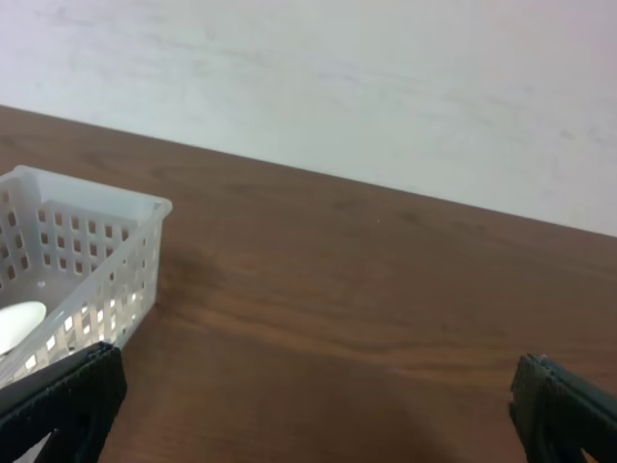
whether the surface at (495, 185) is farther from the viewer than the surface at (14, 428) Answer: Yes
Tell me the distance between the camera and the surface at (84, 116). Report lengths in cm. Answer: 60.7 centimetres
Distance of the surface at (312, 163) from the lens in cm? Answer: 60.2 centimetres
